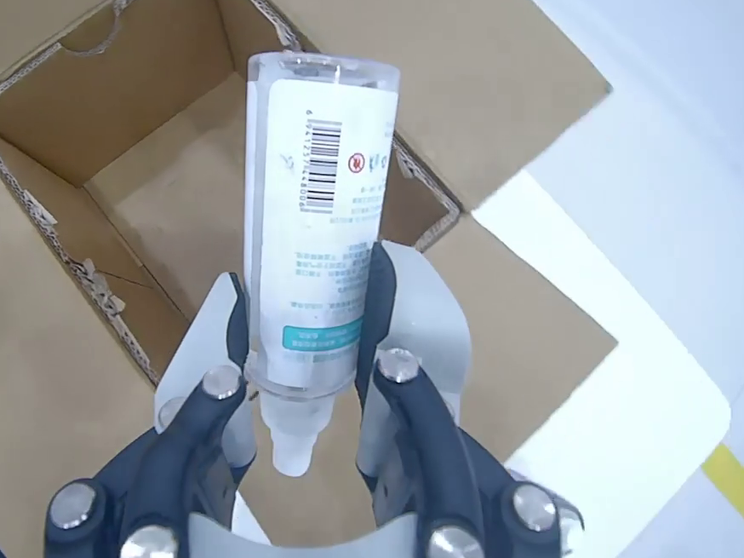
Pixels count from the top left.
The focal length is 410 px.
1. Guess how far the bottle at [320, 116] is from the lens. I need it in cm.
9.3 cm
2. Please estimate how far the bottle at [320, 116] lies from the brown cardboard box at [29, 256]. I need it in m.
0.260 m
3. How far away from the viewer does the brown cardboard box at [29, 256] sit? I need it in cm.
26.7 cm
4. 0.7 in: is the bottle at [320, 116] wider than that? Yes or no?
yes
